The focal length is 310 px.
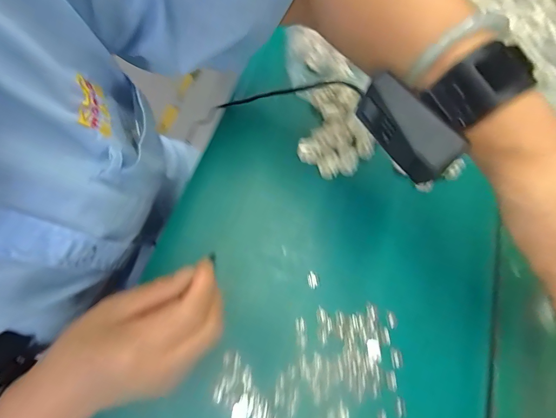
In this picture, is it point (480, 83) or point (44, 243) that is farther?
point (44, 243)

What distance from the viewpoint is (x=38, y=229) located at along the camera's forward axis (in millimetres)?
198

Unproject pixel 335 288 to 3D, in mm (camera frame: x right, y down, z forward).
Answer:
(52, 72, 280)

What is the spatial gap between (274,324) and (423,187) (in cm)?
19.8

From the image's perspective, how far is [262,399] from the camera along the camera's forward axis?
0.792ft

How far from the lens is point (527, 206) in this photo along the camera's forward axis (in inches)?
6.65

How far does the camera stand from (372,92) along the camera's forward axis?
189 millimetres

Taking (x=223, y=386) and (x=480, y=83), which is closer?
(x=480, y=83)

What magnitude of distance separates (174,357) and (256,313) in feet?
0.289

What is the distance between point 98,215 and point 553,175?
0.284 metres

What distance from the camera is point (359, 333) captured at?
0.876ft

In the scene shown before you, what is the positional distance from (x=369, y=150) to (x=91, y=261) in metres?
0.276

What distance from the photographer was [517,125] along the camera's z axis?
0.545 ft

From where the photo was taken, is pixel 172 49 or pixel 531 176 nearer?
pixel 531 176

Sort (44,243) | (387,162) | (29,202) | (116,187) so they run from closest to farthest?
(29,202)
(44,243)
(116,187)
(387,162)

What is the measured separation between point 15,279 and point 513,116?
31.3 centimetres

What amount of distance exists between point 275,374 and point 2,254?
0.671ft

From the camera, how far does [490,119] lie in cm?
17.2

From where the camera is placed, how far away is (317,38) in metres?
0.335

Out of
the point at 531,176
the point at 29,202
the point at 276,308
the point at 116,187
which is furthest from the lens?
the point at 276,308

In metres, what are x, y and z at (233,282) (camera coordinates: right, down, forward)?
(-0.039, 0.065, 0.274)

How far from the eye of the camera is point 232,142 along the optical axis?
0.346 m

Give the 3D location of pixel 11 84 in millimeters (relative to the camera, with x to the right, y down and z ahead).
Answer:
(-138, -64, 161)
